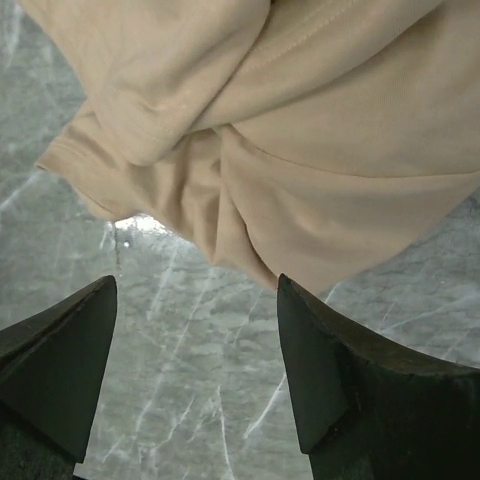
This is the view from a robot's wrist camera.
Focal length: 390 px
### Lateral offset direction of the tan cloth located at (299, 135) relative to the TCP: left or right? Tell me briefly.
Looks like right.

